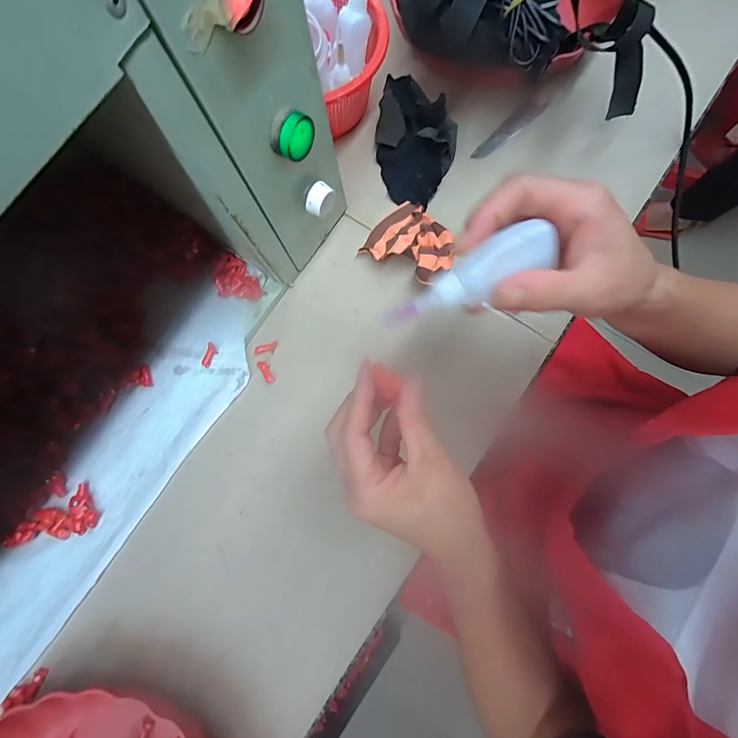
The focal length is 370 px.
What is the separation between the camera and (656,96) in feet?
1.149

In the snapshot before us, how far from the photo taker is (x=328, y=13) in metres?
0.364

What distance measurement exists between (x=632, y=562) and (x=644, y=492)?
4.3 centimetres

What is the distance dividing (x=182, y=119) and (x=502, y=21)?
28.3cm

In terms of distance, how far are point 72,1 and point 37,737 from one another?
493 mm

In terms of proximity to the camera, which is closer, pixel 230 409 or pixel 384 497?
pixel 384 497

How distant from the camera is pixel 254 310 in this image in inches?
14.09

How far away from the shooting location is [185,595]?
32.2 cm

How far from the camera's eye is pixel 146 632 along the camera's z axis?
31.8 centimetres

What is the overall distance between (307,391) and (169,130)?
0.738ft

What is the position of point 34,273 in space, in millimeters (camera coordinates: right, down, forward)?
(-292, -83, 323)

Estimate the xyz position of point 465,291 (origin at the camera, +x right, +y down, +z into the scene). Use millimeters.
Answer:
(48, -38, 183)

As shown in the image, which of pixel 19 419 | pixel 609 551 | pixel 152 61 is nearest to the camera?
pixel 152 61

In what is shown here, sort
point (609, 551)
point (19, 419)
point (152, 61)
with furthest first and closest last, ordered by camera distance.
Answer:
1. point (19, 419)
2. point (609, 551)
3. point (152, 61)

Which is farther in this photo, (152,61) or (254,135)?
(254,135)

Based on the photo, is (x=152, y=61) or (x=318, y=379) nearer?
(x=152, y=61)

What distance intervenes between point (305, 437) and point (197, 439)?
10.0 cm

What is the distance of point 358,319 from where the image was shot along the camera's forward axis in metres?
0.367

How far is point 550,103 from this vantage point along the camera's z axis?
39.0cm

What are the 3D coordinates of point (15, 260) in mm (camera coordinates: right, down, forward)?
(-302, -92, 316)

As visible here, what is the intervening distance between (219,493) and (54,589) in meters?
0.154

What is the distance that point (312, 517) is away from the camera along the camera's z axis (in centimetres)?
33.8

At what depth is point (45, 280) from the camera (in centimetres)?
32.7
